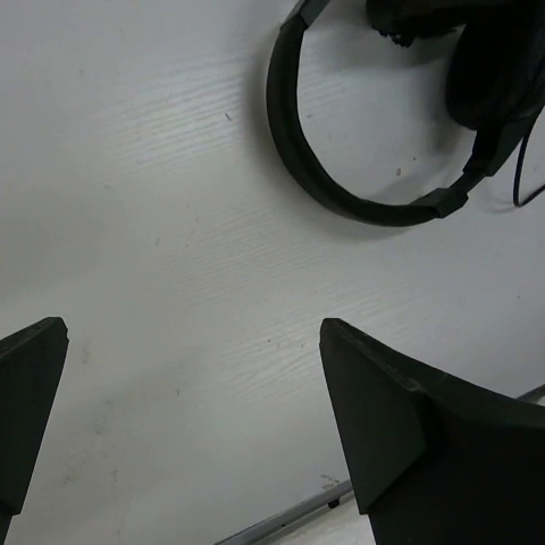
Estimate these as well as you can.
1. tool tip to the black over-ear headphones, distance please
About 26.2 cm
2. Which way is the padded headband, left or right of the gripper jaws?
Right
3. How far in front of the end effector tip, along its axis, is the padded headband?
About 16.5 cm
